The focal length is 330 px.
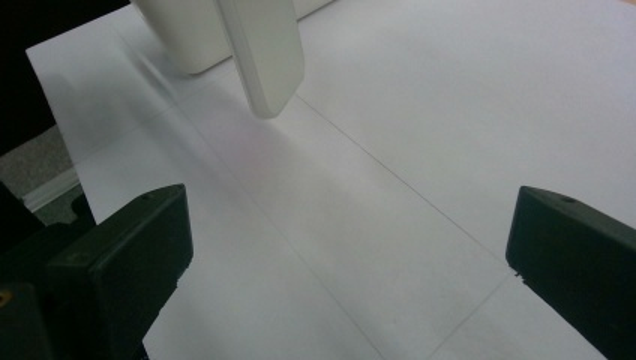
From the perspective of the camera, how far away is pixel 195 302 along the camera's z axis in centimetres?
21.3

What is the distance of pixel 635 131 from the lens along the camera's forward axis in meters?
0.234

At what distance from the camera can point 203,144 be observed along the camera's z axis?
29.0 cm

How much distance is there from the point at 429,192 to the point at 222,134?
0.602 feet

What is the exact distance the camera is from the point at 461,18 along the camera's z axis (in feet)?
1.107

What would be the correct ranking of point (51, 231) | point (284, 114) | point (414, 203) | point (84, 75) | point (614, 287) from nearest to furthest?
point (614, 287) → point (414, 203) → point (284, 114) → point (51, 231) → point (84, 75)

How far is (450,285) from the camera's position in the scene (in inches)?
7.69

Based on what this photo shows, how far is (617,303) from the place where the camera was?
6.4 cm

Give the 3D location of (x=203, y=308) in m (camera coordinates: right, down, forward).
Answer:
(-0.074, 0.083, 0.210)

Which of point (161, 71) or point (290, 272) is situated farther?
point (161, 71)

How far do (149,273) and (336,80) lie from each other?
0.274 meters

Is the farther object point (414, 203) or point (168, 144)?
point (168, 144)

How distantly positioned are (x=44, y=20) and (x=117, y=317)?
1431 millimetres

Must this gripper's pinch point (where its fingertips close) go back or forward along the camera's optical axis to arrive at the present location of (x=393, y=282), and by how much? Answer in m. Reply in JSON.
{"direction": "forward", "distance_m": 0.089}

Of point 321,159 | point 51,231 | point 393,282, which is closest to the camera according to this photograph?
point 393,282

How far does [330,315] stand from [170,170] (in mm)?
182

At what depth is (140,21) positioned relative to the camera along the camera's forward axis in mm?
428

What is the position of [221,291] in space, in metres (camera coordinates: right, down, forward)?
(-0.063, 0.074, 0.214)

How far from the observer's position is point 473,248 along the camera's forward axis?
0.205 metres

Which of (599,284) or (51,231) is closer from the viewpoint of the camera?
(599,284)

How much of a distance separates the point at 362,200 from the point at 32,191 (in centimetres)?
162.1

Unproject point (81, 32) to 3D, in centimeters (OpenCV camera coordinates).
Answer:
(-31.6, -19.8, 43.4)

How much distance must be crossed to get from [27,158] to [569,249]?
6.227ft

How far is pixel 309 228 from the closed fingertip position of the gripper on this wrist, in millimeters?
122

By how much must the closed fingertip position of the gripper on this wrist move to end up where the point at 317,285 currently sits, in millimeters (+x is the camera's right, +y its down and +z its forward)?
(-9, 61, 95)

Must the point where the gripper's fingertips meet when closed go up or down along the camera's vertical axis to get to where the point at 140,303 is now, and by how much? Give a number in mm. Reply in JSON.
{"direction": "down", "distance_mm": 19}

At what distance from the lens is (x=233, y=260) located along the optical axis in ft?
0.740
